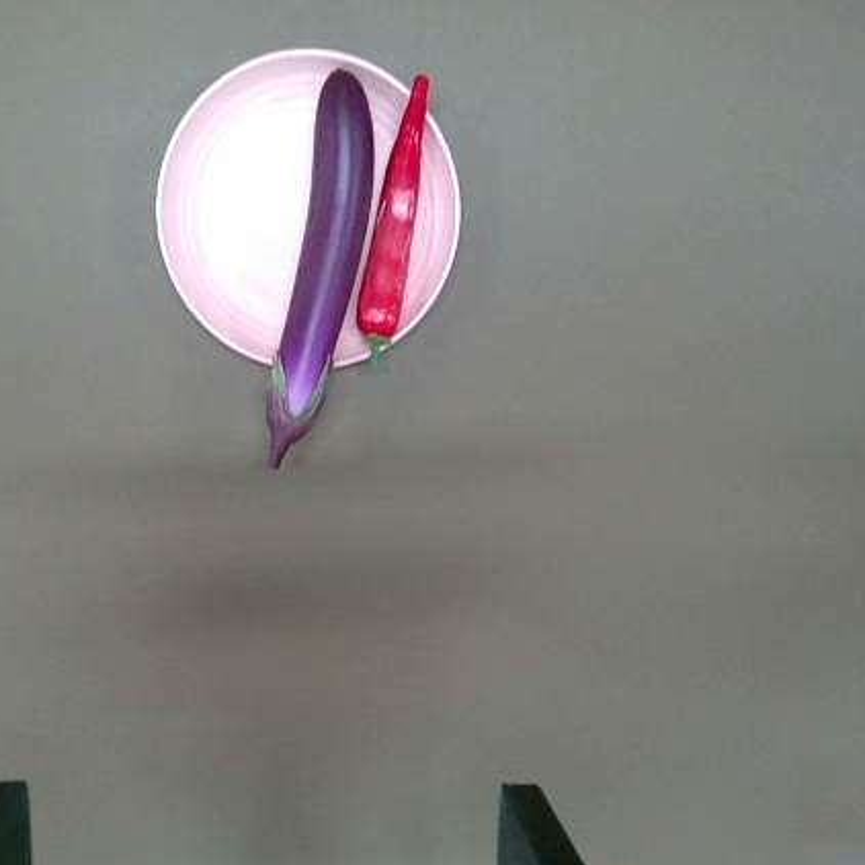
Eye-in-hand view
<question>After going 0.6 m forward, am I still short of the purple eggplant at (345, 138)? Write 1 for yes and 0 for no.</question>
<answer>0</answer>
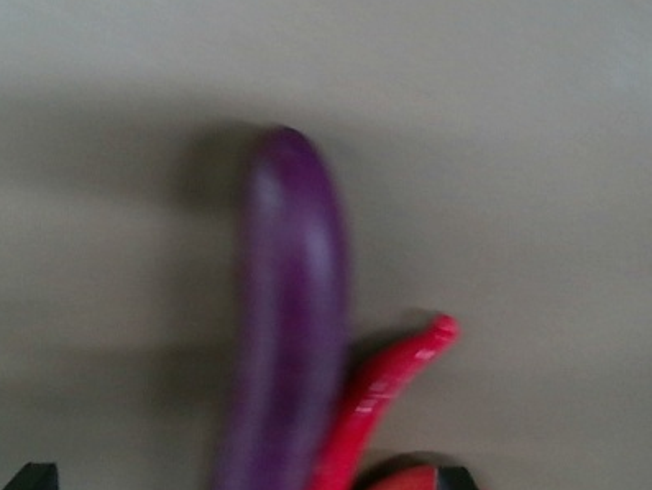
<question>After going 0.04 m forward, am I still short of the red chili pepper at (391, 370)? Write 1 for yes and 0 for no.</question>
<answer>1</answer>
